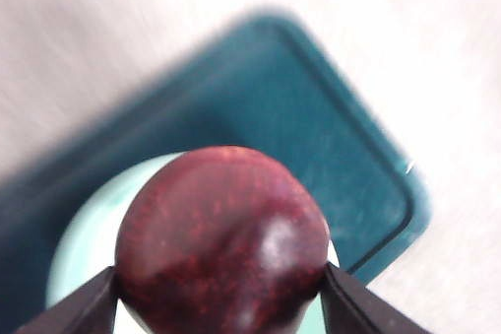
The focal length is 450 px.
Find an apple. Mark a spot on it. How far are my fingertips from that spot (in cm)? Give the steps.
Where the fingertips would meet: pixel (224, 276), depth: about 12.3 cm
Apple: pixel (220, 249), depth: about 10.5 cm
Forward = object depth - fingertip depth = 10.5 - 12.3 = -1.8 cm
Right of the fingertips: about -0.1 cm
Down from the fingertips: about -1.1 cm
Total distance = sqrt(forward^2 + right^2 + down^2) = sqrt((-1.8)^2 + (-0.1)^2 + (-1.1)^2) = 2.1 cm
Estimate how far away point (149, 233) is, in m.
0.109
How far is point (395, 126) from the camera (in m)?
0.280
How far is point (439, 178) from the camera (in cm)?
27.8
